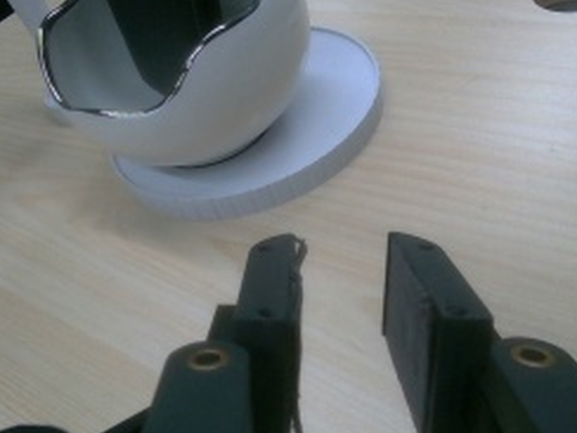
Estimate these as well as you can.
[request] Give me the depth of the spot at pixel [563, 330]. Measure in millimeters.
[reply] The estimated depth of the spot at pixel [563, 330] from the camera is 174 mm.
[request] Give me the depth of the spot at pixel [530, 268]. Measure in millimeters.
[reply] The estimated depth of the spot at pixel [530, 268] from the camera is 194 mm.
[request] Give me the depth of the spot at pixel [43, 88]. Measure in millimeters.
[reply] The estimated depth of the spot at pixel [43, 88] from the camera is 428 mm.
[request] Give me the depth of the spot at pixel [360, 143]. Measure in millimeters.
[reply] The estimated depth of the spot at pixel [360, 143] from the camera is 269 mm.
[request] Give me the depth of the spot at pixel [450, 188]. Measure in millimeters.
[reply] The estimated depth of the spot at pixel [450, 188] from the camera is 235 mm.
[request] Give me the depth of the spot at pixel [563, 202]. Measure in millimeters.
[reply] The estimated depth of the spot at pixel [563, 202] from the camera is 211 mm.
